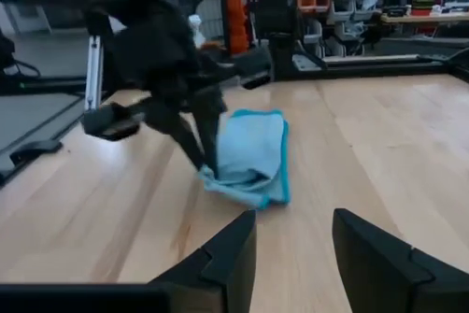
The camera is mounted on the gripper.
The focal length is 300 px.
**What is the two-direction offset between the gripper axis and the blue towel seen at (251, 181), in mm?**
left 24 millimeters; down 62 millimeters

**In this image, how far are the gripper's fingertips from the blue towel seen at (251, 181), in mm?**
roughly 197 millimeters

